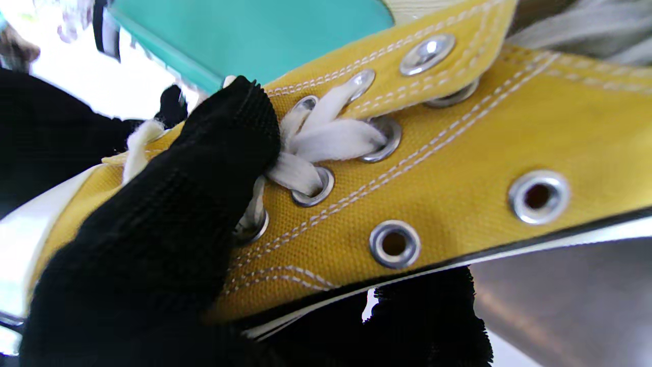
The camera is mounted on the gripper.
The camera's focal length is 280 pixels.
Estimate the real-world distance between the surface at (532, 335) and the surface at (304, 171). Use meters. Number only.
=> 0.403
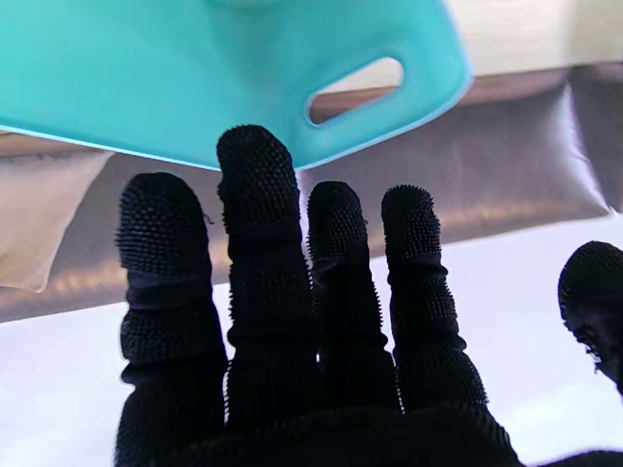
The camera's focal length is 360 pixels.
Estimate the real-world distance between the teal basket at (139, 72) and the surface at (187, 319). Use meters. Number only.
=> 0.172
